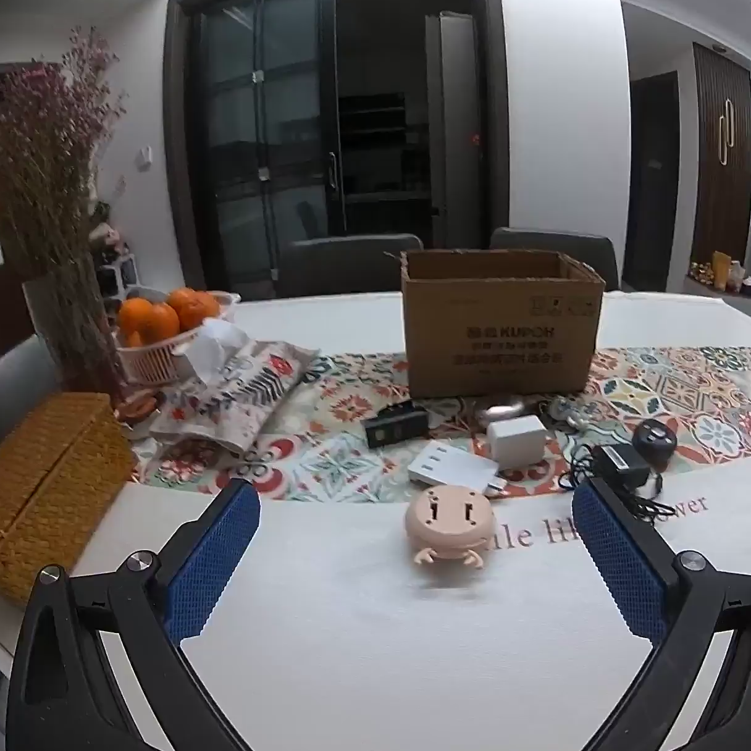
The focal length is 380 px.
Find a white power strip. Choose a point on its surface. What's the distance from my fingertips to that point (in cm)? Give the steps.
Where the fingertips would meet: pixel (415, 472), depth: about 13.1 cm
White power strip: pixel (445, 465), depth: about 34.4 cm
Forward = object depth - fingertip depth = 34.4 - 13.1 = 21.3 cm
Right of the fingertips: about 2.8 cm
Down from the fingertips: about 5.0 cm
Total distance = sqrt(forward^2 + right^2 + down^2) = sqrt(21.3^2 + 2.8^2 + 5.0^2) = 22.1 cm
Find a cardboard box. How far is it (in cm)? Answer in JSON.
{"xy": [500, 320], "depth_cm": 40.4}
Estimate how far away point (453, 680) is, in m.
0.186
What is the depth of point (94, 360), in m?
0.389
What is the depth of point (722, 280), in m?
2.009
